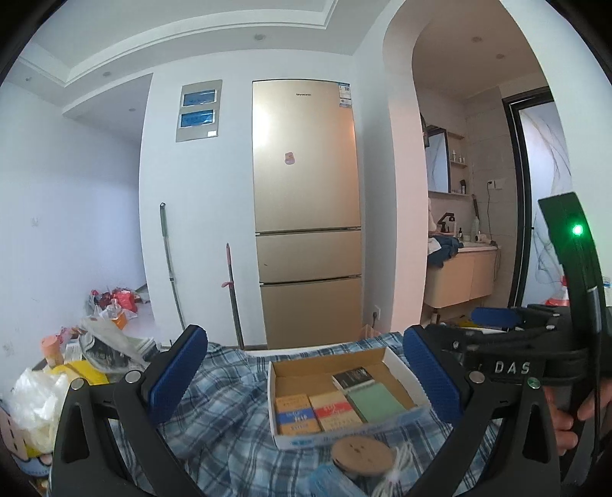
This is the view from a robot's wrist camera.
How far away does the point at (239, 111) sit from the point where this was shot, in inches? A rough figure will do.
Approximately 56 inches

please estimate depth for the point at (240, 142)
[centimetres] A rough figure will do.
Approximately 146 centimetres

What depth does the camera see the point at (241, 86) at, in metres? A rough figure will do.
Approximately 1.37 metres

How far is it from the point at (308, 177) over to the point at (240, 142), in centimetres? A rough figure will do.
Approximately 74 centimetres

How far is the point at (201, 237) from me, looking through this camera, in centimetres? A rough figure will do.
Approximately 153 centimetres

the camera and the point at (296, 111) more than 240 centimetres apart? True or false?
False

